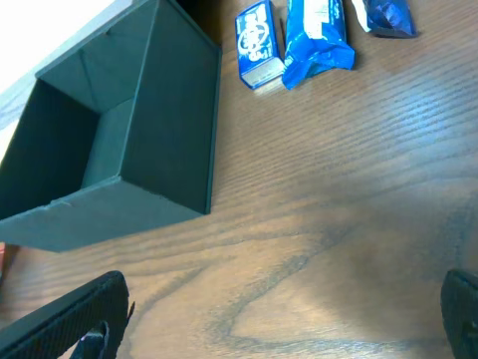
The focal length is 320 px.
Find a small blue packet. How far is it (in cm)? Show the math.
Position in the image: (319, 51)
Opposite edges: (287, 44), (347, 44)
Size in the image = 347 - 287 = 60 px
True size: about 4.2 cm
Distance from the camera = focal length * true size / size in the image = 320 * 4.2 / 60 = 22.4 cm
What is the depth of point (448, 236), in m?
0.164
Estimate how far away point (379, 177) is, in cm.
19.4
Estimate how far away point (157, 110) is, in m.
0.231
